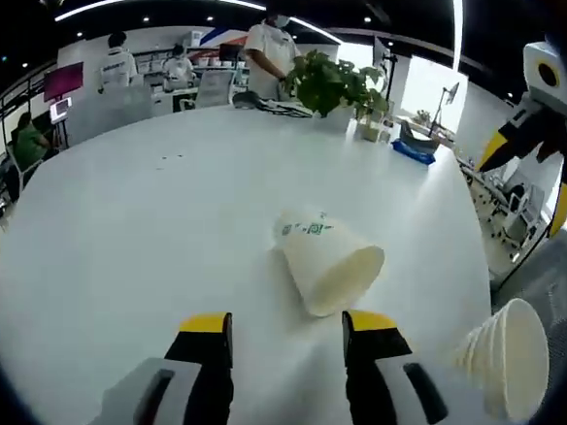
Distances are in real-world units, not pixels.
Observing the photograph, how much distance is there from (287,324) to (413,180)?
1.520ft

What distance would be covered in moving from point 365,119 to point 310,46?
20.562 feet

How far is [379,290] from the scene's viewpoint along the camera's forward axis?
0.181 meters

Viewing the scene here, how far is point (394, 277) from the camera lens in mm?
196

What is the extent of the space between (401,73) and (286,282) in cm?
589.9

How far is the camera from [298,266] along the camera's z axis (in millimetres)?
145

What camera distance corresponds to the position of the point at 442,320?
0.484 feet

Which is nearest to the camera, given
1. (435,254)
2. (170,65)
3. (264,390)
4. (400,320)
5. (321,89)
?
(264,390)

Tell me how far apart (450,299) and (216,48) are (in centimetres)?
564.9

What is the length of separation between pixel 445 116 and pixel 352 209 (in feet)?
17.588

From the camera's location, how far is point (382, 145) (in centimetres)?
67.1

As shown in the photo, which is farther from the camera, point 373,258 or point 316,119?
point 316,119

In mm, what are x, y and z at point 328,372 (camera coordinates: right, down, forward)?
(33, 119, 116)

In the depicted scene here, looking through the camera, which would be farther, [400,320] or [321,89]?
[321,89]

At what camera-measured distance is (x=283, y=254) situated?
0.687 feet

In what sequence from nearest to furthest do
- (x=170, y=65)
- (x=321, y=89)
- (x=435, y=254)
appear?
(x=435, y=254) < (x=321, y=89) < (x=170, y=65)

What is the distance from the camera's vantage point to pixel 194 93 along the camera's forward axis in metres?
2.199

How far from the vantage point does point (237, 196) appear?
285 millimetres

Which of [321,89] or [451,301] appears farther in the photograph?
[321,89]

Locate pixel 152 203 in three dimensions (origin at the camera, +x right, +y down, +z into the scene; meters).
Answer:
(-0.187, -0.014, 0.251)

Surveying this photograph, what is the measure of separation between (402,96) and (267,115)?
16.580ft

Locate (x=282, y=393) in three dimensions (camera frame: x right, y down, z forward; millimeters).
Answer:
(-1, 125, 101)

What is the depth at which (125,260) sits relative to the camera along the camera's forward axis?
16.9cm
